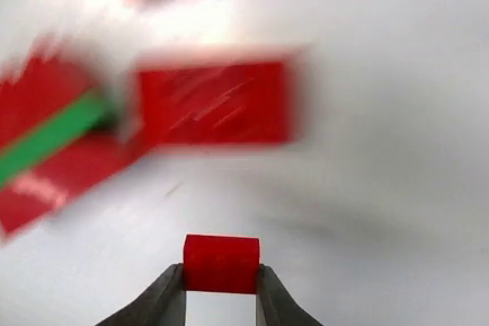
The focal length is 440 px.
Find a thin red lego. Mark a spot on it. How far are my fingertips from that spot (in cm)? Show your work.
Where the fingertips would meet: at (220, 277), depth ~ 14.9 cm
Thin red lego: at (219, 263), depth ~ 14.1 cm
Ahead = object depth - fingertip depth = 14.1 - 14.9 = -0.8 cm
Right of the fingertips ~ 0.0 cm
Down from the fingertips ~ -0.5 cm
Distance = sqrt(ahead**2 + right**2 + down**2) = sqrt((-0.8)**2 + 0.0**2 + (-0.5)**2) = 0.9 cm
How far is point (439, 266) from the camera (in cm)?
20.6
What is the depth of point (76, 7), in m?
0.179
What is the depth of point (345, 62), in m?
0.180
